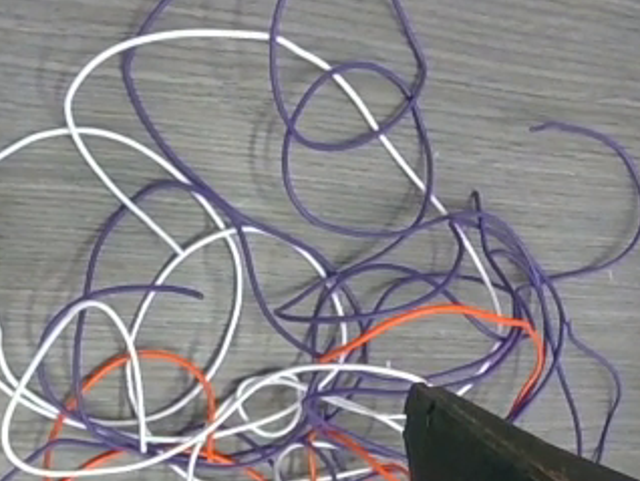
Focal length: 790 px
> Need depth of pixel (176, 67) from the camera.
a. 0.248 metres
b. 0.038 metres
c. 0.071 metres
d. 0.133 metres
a
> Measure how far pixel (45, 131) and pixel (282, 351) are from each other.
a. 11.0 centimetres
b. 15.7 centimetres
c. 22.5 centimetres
a
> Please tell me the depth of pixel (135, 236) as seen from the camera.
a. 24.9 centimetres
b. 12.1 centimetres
a
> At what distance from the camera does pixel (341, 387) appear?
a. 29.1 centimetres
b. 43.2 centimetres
a
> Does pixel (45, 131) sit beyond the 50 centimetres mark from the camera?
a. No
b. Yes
a
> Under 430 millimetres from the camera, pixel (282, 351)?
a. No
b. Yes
b
